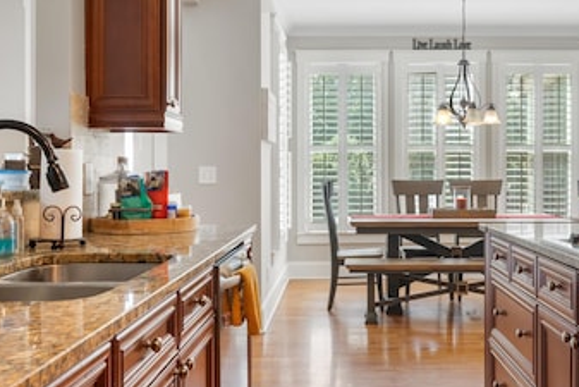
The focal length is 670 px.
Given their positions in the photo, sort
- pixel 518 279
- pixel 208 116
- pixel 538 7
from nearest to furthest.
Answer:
1. pixel 518 279
2. pixel 208 116
3. pixel 538 7

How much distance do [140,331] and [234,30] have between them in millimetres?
3886

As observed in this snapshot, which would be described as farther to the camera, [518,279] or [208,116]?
[208,116]

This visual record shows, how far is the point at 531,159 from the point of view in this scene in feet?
24.0

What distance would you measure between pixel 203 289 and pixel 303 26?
572cm

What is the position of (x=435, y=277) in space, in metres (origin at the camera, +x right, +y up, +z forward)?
(1.54, -0.89, 6.97)

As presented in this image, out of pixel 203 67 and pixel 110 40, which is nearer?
pixel 110 40

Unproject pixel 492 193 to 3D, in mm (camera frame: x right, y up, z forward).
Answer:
(1846, -1, 5947)

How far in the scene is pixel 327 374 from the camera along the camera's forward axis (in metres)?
3.95

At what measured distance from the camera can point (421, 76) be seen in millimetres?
7296

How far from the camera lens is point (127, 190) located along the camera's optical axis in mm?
2895

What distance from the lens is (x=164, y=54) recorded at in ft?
9.03

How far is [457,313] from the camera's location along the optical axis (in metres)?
5.46

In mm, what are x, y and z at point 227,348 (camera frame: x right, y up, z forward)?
(-214, -549, 2436)

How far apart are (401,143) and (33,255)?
18.5 ft

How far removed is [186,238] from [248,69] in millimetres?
2536

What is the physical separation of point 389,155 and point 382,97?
0.65 m

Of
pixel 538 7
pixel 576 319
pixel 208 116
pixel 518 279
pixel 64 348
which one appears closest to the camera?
pixel 64 348

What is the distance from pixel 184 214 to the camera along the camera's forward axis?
3004 mm

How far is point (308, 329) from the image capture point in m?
5.04

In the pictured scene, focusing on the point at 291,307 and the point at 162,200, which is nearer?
the point at 162,200

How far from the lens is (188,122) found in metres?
5.00

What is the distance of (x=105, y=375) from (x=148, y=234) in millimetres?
1556
